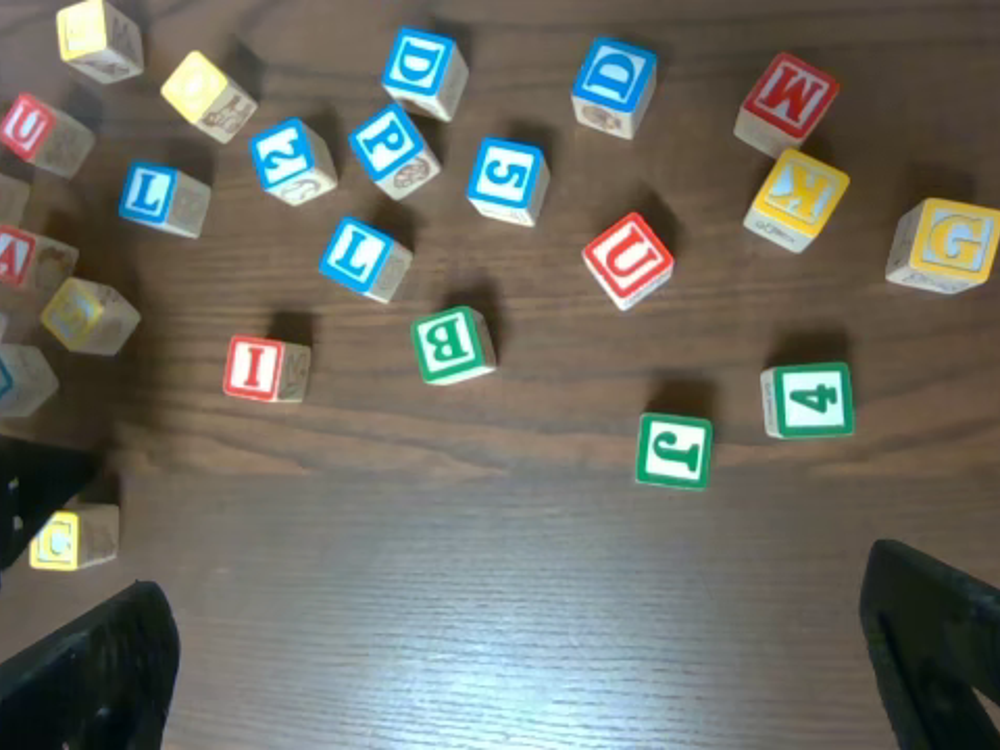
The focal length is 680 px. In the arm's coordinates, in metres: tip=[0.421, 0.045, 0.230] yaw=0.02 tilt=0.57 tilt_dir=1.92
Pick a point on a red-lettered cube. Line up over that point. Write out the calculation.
Red-lettered cube: pixel (630, 261)
Spot straight below the gripper: (597, 497)
Gap right in the image ≈ 0.017 m
Gap up in the image ≈ 0.107 m
Image right, in the arm's axes = (cos(yaw), sin(yaw)) = (cos(0.02), sin(0.02)) = (1.000, 0.020)
Image up, in the arm's axes = (-sin(yaw), cos(yaw)) = (-0.020, 1.000)
Move = gap right · image right + gap up · image up = 0.017 · (1.000, 0.020) + 0.107 · (-0.020, 1.000) = (0.015, 0.107) m
Goal = tip + move = (0.421, 0.045) + (0.015, 0.107) = (0.436, 0.152) m
Distance to move = √(0.015² + 0.107²) = 0.108 m
Lined up to begin with (within 0.02 m)? 0.108 ≥ 0.02, so no
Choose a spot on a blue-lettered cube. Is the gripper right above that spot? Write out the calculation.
Blue-lettered cube: pixel (615, 82)
Spot straight below the gripper: (597, 497)
Gap right in the image ≈ 0.013 m
Gap up in the image ≈ 0.189 m
Image right, in the arm's axes = (cos(yaw), sin(yaw)) = (cos(0.02), sin(0.02)) = (1.000, 0.020)
Image up, in the arm's axes = (-sin(yaw), cos(yaw)) = (-0.020, 1.000)
Move = gap right · image right + gap up · image up = 0.013 · (1.000, 0.020) + 0.189 · (-0.020, 1.000) = (0.009, 0.189) m
Goal = tip + move = (0.421, 0.045) + (0.009, 0.189) = (0.430, 0.234) m
Distance to move = √(0.009² + 0.189²) = 0.189 m
Lined up (within 0.02 m)? 0.189 ≥ 0.02, so no
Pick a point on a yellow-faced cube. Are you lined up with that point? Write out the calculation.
Yellow-faced cube: pixel (805, 186)
Spot straight below the gripper: (597, 497)
Gap right in the image ≈ 0.092 m
Gap up in the image ≈ 0.135 m
Image right, in the arm's axes = (cos(yaw), sin(yaw)) = (cos(0.02), sin(0.02)) = (1.000, 0.020)
Image up, in the arm's axes = (-sin(yaw), cos(yaw)) = (-0.020, 1.000)
Move = gap right · image right + gap up · image up = 0.092 · (1.000, 0.020) + 0.135 · (-0.020, 1.000) = (0.089, 0.137) m
Goal = tip + move = (0.421, 0.045) + (0.089, 0.137) = (0.510, 0.182) m
Distance to move = √(0.089² + 0.137²) = 0.163 m
Lined up (within 0.02 m)? 0.163 ≥ 0.02, so no
